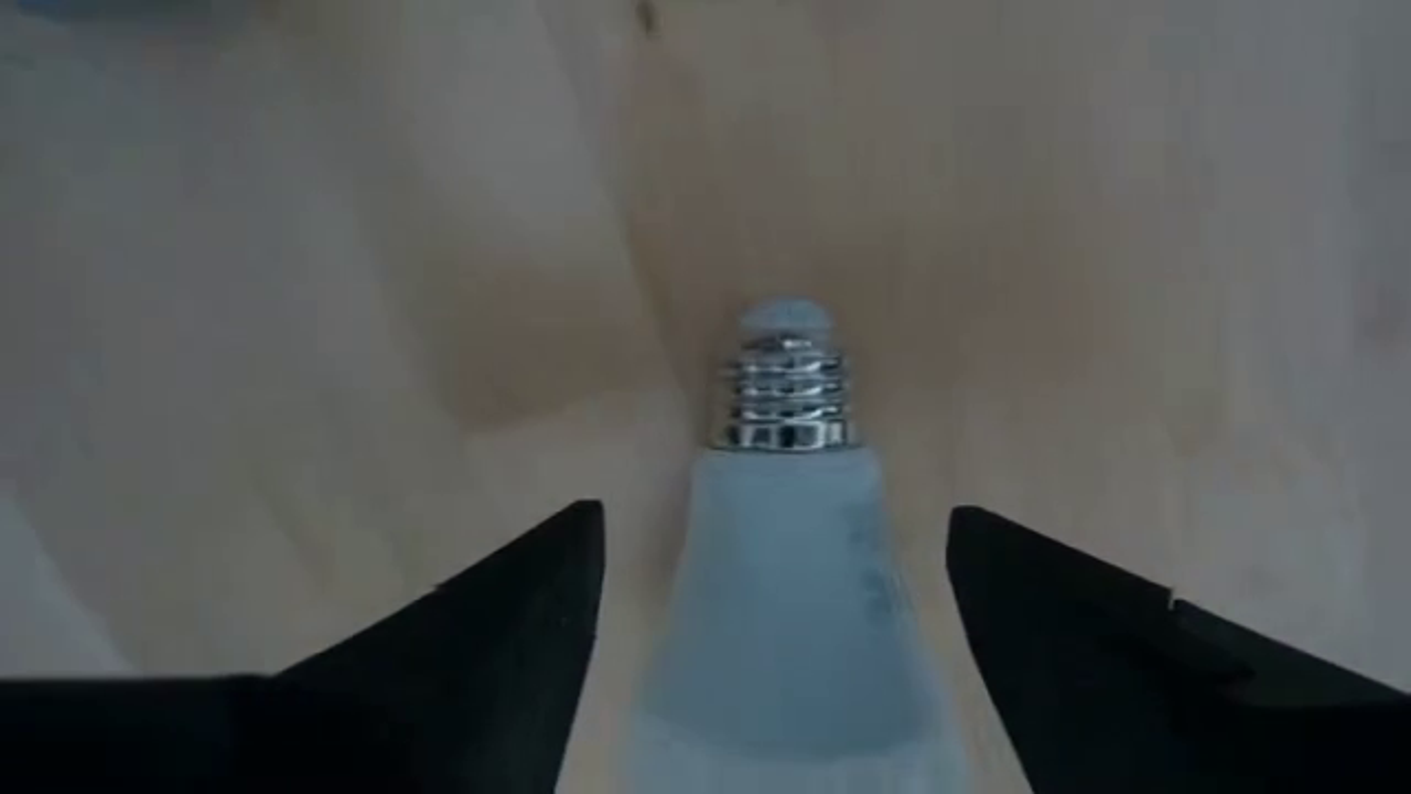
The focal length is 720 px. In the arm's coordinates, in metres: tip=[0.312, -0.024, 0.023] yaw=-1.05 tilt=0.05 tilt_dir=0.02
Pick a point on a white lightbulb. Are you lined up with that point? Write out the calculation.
White lightbulb: at (777, 618)
Where the gripper would land: (773, 504)
Offset right in the picture ≈ 0.000 m
Offset up in the picture ≈ -0.016 m
Picture right, in the arm's axes = (cos(yaw), sin(yaw)) = (cos(-1.05), sin(-1.05)) = (0.498, -0.867)
Picture up, in the arm's axes = (-sin(yaw), cos(yaw)) = (0.867, 0.498)
Move = offset right × picture right + offset up × picture up = 0.000 × (0.498, -0.867) + (-0.016) × (0.867, 0.498) = (-0.014, -0.008) m
New position = tip + move = (0.312, -0.024) + (-0.014, -0.008) = (0.298, -0.032) m
Distance to move = √((-0.014)² + (-0.008)²) = 0.016 m
Lined up (within 0.02 m)? 0.016 < 0.02, so yes
